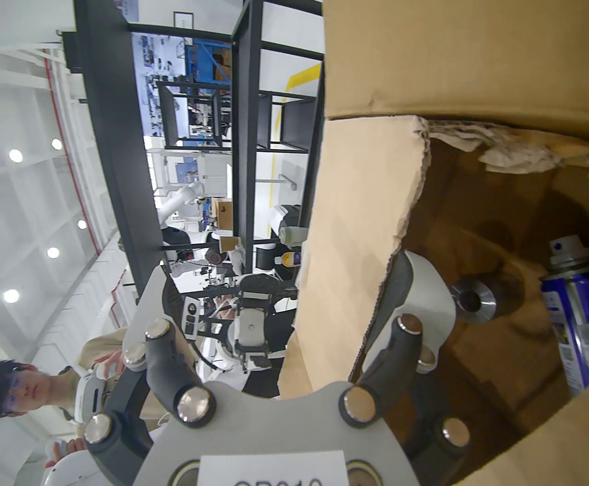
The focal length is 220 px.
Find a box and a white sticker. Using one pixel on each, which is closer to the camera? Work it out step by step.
Box: pixel (454, 78), depth ≈ 7.4 cm
White sticker: pixel (307, 468), depth ≈ 4.5 cm
Comparison: 4.5 < 7.4
Closer: white sticker
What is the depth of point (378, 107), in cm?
11.1
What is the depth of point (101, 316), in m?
3.459
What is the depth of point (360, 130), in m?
0.129
